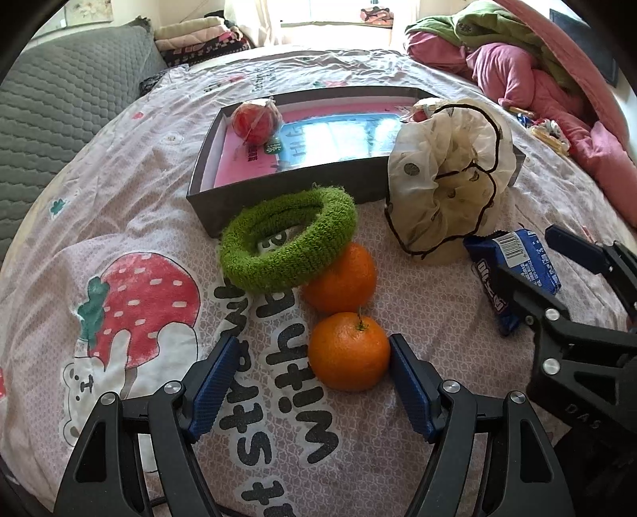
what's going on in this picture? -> black gripper arms with blue pads reach over a bed with a patterned sheet, where two oranges, a fuzzy green ring, a shallow dark box, a sheer cream pouch and a blue packet are laid out.
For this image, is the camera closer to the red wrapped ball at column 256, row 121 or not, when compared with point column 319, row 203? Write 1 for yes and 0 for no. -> 0
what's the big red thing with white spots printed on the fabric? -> a cartoon mushroom
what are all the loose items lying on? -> a bed with a printed sheet
